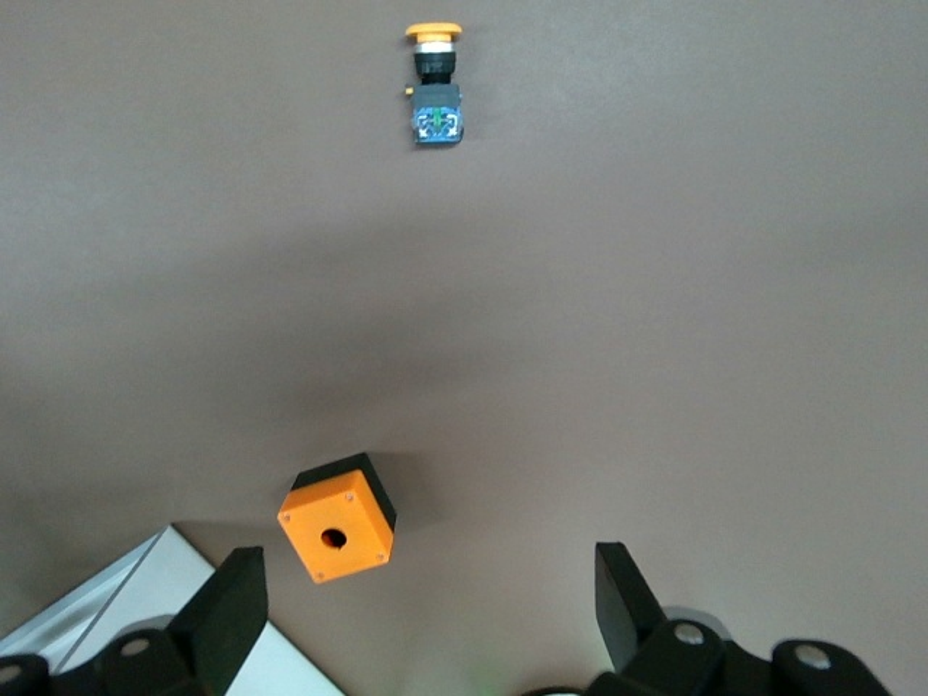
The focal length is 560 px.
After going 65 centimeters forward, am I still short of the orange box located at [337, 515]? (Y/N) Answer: N
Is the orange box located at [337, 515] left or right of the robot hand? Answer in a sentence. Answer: The orange box located at [337, 515] lies to the gripper's left.
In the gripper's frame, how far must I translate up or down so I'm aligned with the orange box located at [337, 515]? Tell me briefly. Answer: It's 11.0 centimeters down in the gripper's frame.
